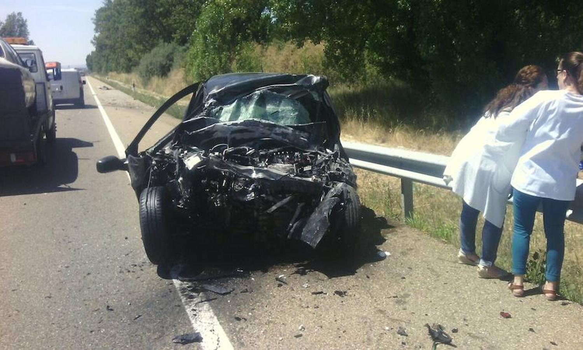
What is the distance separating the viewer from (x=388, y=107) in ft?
52.5

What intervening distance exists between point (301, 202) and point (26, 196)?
17.8 ft

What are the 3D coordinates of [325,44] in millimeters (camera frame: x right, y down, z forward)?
(1056, -4038, 19172)

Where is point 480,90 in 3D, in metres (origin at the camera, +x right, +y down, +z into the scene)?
(4.02, -1.79, 13.16)

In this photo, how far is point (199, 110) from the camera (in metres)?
6.68

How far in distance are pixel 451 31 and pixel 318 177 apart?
9.12 m

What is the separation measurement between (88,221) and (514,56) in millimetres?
9272

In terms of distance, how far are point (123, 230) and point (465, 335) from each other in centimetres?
430

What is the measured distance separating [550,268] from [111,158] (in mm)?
4230

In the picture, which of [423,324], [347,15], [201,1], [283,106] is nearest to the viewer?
[423,324]

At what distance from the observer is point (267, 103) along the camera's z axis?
6.56 metres

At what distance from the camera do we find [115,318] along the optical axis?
452cm

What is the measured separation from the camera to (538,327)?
4148 millimetres

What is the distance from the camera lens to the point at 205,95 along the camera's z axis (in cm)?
673

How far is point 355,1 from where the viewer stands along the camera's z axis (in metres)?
15.5

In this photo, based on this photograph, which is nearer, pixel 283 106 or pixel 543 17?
pixel 283 106

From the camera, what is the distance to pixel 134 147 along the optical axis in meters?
6.53

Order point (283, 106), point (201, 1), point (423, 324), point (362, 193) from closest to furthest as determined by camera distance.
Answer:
point (423, 324) → point (283, 106) → point (362, 193) → point (201, 1)

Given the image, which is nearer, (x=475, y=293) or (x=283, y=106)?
(x=475, y=293)

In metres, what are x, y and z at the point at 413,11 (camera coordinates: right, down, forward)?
(2.93, -3.93, 14.82)

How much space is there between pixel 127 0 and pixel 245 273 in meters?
65.7

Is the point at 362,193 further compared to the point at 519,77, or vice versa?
the point at 362,193

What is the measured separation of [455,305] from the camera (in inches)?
179
